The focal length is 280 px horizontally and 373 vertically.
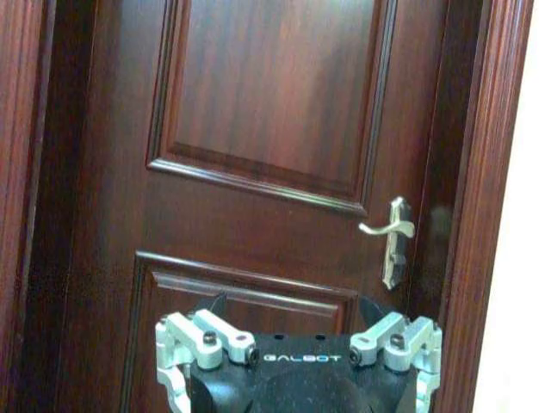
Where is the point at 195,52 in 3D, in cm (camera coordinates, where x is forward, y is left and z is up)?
(53.0, 15.7, 22.4)

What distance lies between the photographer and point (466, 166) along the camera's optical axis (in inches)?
19.48

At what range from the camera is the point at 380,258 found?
60.1cm

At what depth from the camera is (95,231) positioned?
524 mm

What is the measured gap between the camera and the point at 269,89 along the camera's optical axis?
55.2 centimetres

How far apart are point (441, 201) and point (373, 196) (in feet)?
0.42

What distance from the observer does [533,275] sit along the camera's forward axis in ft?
1.75

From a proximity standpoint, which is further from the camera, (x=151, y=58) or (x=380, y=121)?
(x=380, y=121)

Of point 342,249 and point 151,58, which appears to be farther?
point 342,249

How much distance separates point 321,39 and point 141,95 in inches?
14.05

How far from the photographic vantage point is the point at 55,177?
0.46 metres

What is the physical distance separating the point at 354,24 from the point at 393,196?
0.28 meters

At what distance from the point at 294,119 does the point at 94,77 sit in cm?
37.3

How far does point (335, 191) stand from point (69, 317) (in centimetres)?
54.5

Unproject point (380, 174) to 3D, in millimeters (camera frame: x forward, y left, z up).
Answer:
(590, -213, 57)

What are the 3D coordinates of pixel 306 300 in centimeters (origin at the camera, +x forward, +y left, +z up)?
(59.3, -6.0, -14.4)

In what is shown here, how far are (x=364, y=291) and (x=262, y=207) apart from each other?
258mm

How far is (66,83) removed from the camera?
0.45 metres

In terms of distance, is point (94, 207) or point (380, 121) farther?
point (380, 121)

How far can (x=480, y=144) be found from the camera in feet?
1.60

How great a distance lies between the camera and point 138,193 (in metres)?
0.53
